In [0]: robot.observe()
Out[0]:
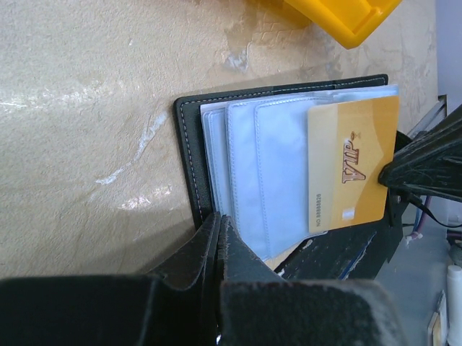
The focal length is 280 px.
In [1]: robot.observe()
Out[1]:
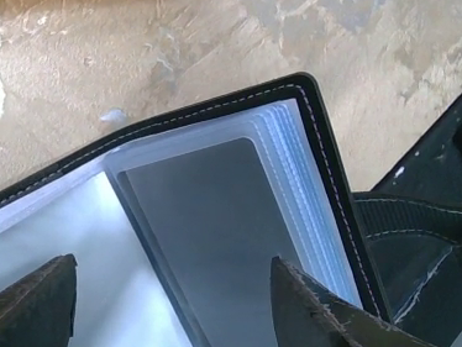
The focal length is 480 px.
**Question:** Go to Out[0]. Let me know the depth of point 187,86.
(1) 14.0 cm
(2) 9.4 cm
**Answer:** 1

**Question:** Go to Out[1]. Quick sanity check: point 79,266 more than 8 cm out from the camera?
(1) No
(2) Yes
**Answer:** 2

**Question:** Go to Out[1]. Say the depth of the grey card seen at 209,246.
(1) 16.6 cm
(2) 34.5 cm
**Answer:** 1

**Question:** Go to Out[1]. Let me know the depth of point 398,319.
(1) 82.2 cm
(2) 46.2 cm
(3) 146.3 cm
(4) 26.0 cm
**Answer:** 4

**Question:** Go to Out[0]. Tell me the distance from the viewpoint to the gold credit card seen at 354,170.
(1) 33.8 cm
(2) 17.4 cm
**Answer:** 2

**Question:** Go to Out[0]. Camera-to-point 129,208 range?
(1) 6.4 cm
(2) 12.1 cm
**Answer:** 2

